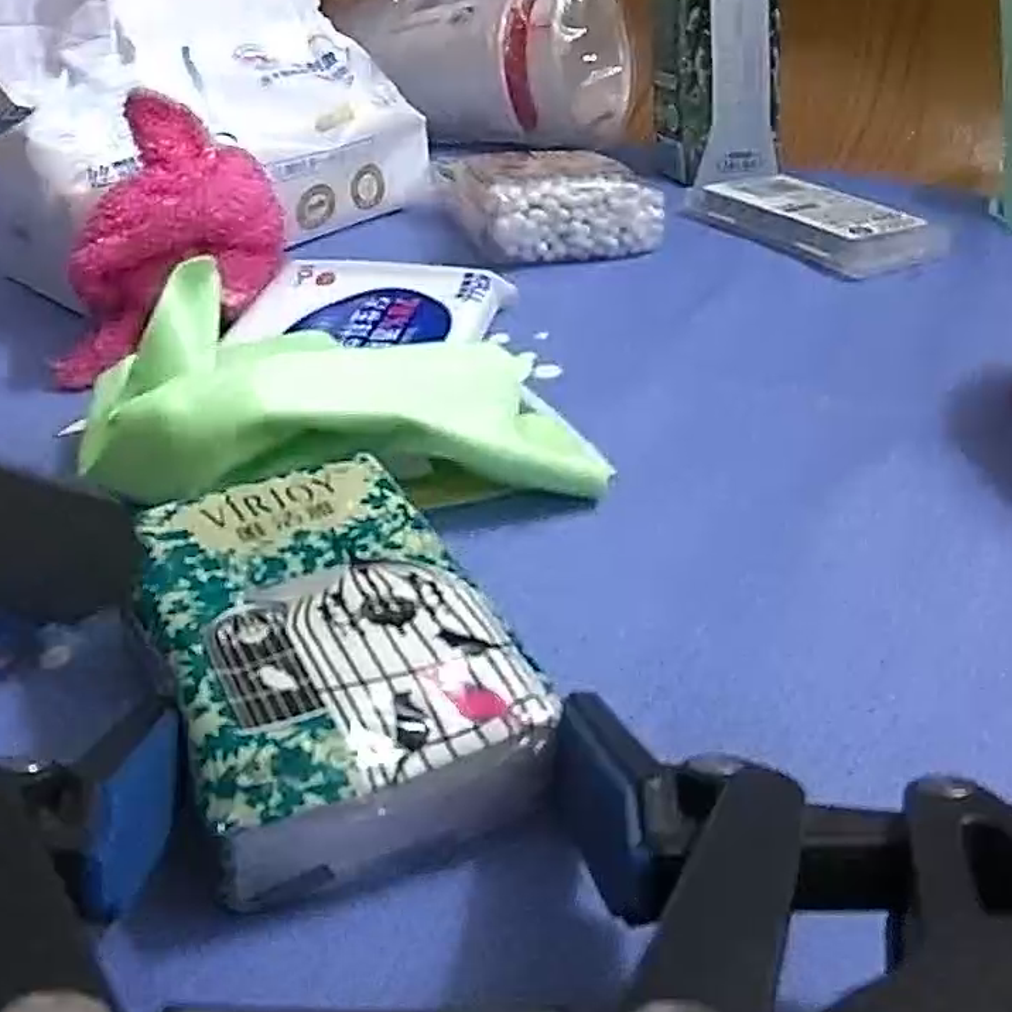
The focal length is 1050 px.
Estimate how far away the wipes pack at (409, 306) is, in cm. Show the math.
Physical size ≈ 6.9 cm
Opposite edges: (254, 301), (497, 309)
Size in pixels = √((497 − 254)² + (309 − 301)²) = 243 px
Distance from the camera = focal length × physical size ÷ size in pixels = 1050 × 6.9 ÷ 243 = 29.8 cm
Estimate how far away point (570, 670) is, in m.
0.179
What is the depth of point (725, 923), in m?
0.068
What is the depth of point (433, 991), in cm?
12.8
